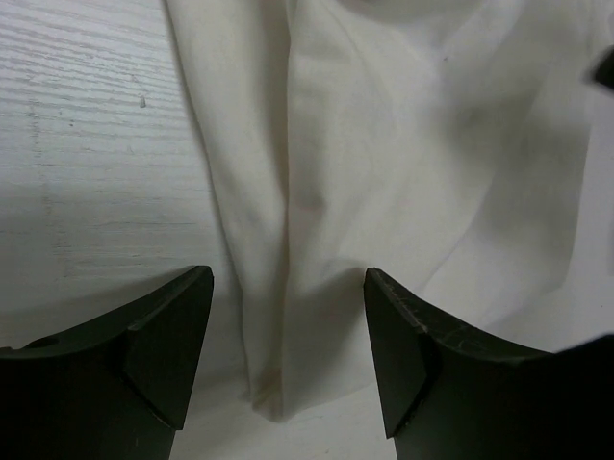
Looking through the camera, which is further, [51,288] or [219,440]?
[219,440]

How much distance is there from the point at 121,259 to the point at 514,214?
27.5cm

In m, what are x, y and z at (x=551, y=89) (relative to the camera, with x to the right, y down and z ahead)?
(0.186, -0.107, 0.289)

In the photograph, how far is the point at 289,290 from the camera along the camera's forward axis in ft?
0.551

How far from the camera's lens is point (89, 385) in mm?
65

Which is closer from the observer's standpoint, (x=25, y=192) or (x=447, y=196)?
(x=25, y=192)

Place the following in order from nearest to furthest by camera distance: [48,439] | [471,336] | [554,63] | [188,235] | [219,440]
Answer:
[48,439] → [471,336] → [188,235] → [219,440] → [554,63]

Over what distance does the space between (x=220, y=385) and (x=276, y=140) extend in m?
0.109

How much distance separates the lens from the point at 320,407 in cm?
19.9

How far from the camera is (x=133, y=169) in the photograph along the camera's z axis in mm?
130

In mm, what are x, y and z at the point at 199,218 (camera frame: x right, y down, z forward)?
(-42, -4, 146)

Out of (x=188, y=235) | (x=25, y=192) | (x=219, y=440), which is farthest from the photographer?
(x=219, y=440)

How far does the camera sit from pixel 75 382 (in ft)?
0.200

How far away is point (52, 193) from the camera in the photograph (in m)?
0.117

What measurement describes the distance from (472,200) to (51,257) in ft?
0.763

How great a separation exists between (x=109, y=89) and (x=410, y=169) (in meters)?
0.154

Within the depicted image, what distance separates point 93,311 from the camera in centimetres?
12.9

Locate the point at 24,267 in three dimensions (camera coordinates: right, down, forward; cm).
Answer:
(-8.9, 1.2, 11.6)

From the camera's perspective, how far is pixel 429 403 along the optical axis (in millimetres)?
75

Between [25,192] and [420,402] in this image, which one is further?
[25,192]

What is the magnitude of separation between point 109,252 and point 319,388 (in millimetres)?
120

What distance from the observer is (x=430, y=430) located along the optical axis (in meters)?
0.076
